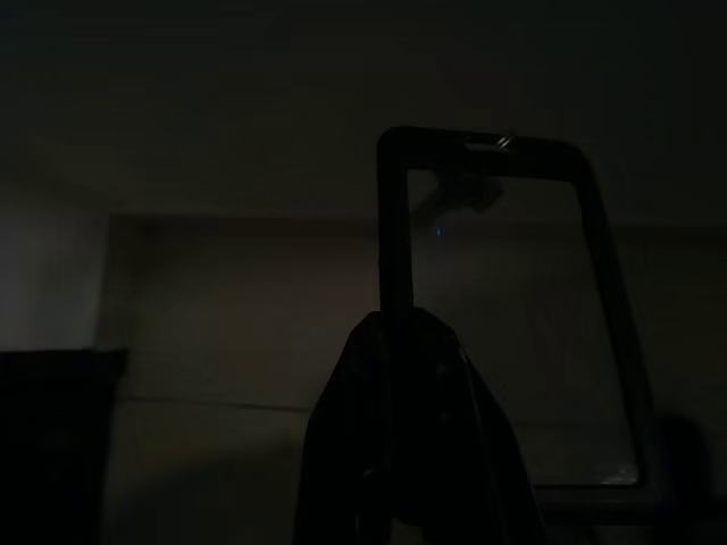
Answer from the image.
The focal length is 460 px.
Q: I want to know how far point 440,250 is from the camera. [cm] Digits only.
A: 12.0
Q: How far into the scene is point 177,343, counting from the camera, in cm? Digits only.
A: 72.6
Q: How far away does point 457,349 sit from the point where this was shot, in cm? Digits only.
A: 8.4
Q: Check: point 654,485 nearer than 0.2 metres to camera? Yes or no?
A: Yes
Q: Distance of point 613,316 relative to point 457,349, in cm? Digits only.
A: 6.3
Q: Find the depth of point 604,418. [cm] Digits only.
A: 11.1
